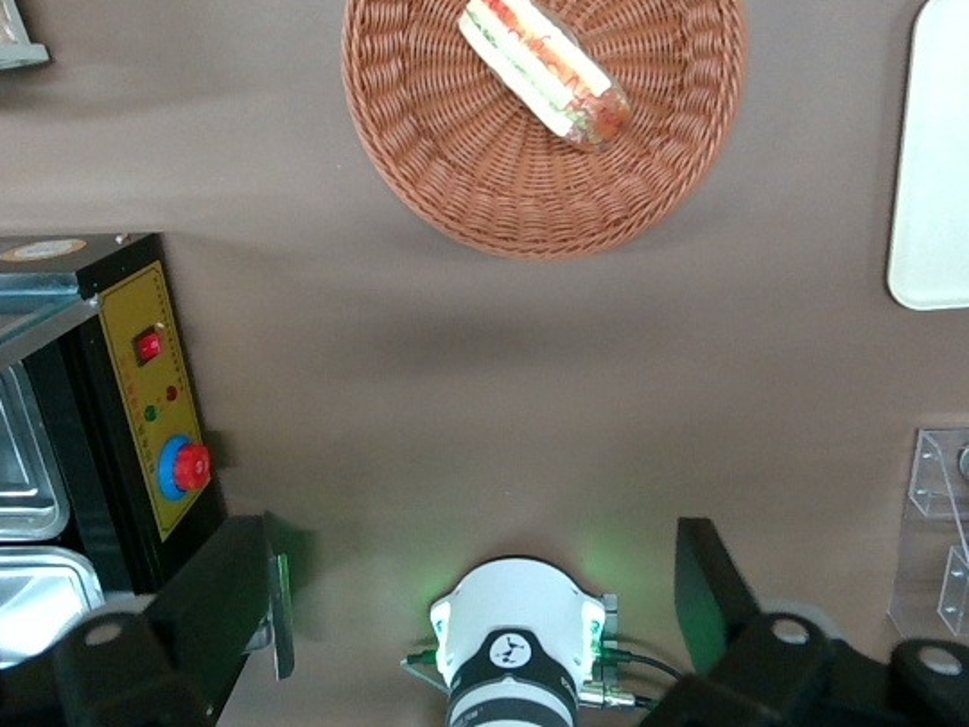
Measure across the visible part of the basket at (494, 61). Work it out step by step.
Actual size ≈ 29.1 cm
Edges: (343, 61), (742, 61)
Apparent size = 742 − 343 = 399 px
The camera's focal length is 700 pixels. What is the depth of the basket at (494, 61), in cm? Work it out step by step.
Depth = focal length × actual size / apparent size = 700 × 29.1 / 399 = 51.1 cm
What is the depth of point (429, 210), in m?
0.551
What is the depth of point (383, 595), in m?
0.764
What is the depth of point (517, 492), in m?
0.710
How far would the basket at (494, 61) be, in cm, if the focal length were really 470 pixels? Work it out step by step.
Depth = focal length × actual size / apparent size = 470 × 29.1 / 399 = 34.3 cm
